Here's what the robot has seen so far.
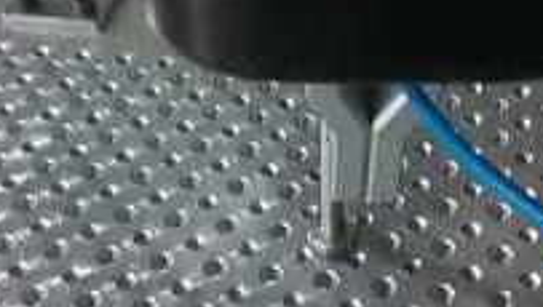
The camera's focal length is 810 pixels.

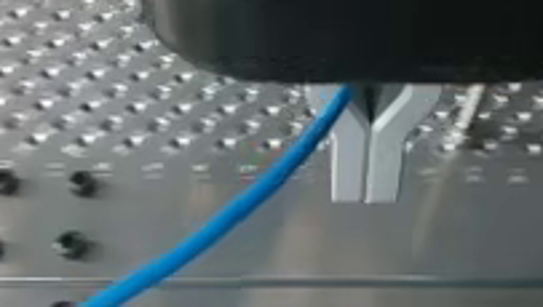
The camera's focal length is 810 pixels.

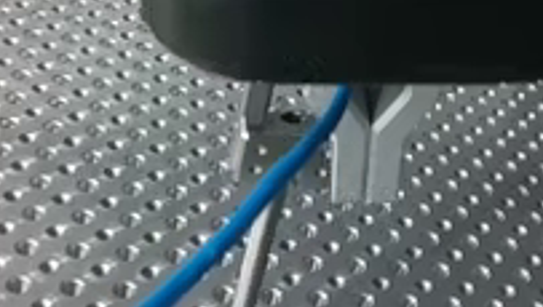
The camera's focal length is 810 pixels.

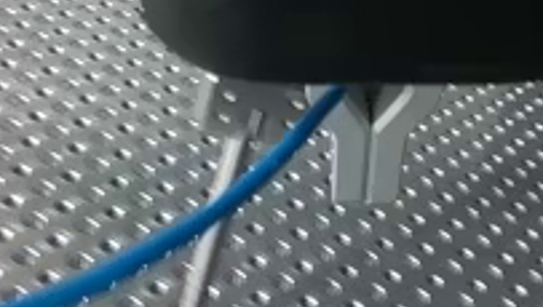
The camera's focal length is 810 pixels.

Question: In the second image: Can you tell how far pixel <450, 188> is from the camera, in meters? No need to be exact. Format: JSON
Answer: {"result_m": 0.35}

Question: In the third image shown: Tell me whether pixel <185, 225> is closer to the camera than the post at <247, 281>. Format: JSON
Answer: {"result": false}

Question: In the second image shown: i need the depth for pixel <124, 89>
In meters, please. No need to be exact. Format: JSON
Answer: {"result_m": 0.37}

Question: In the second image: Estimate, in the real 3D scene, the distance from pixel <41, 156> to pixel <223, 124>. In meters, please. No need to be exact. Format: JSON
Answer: {"result_m": 0.08}

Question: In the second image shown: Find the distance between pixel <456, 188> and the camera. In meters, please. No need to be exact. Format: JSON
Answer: {"result_m": 0.35}

